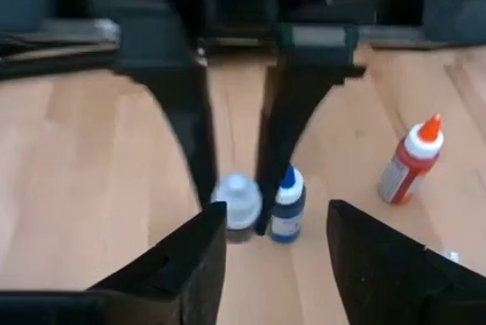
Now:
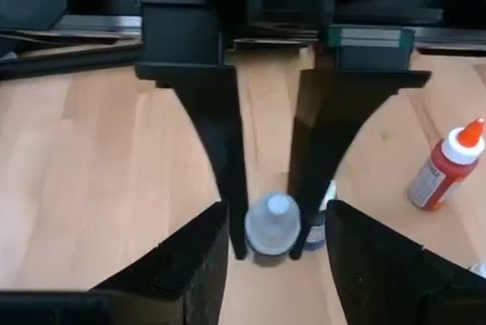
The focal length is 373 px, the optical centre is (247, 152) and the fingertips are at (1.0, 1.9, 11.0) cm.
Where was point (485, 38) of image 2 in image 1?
[416, 35]
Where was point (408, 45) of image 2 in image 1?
[352, 41]
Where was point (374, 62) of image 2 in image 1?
[322, 55]
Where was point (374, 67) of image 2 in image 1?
[322, 59]
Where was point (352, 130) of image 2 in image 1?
[305, 115]
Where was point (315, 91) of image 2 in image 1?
[272, 82]
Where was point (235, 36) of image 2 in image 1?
[198, 36]
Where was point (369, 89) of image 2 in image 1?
[317, 78]
